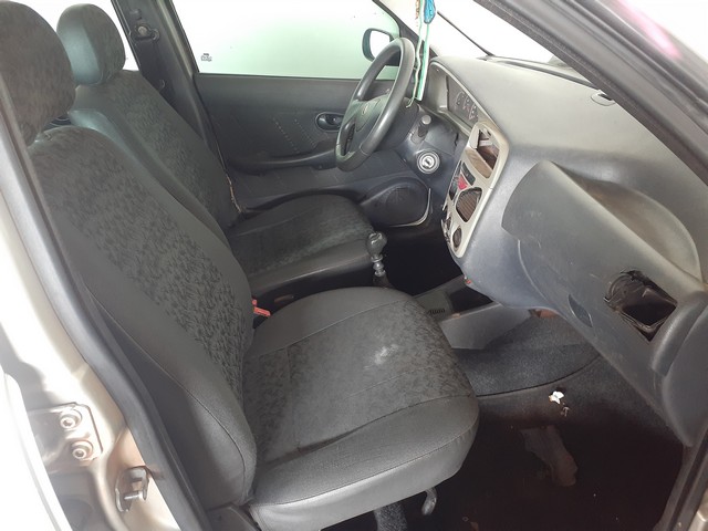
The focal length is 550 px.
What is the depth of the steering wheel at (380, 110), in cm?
150.3
